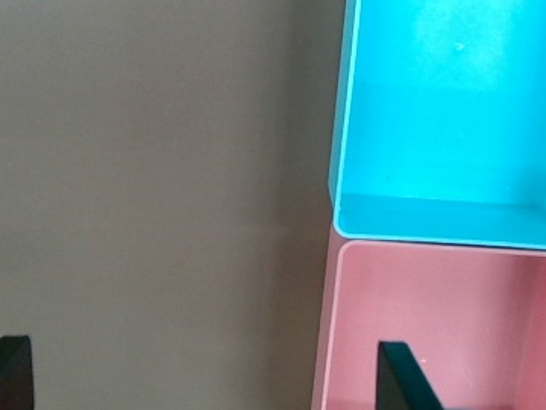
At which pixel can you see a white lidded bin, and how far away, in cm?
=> not in view
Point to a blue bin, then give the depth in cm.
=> (343,75), 50.9 centimeters
